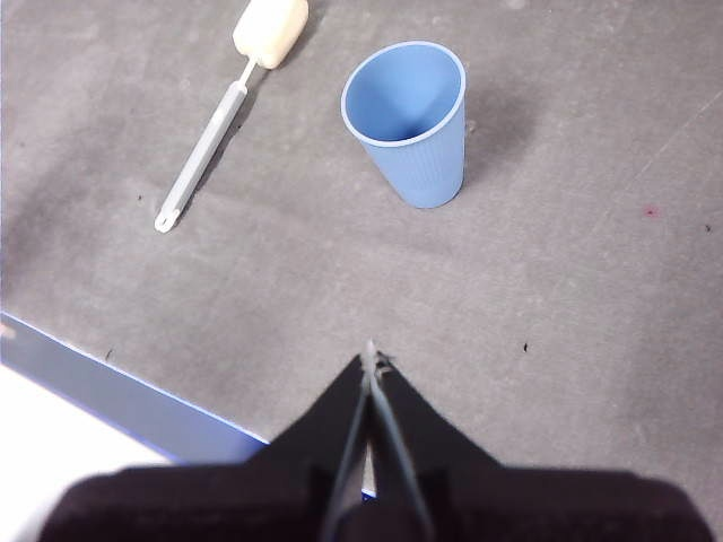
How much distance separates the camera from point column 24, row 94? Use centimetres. 61.1 cm
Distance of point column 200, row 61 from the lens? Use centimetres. 55.1 cm
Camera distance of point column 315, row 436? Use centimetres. 8.8 cm
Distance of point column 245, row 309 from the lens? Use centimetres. 42.2 cm
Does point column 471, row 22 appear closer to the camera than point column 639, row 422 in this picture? no
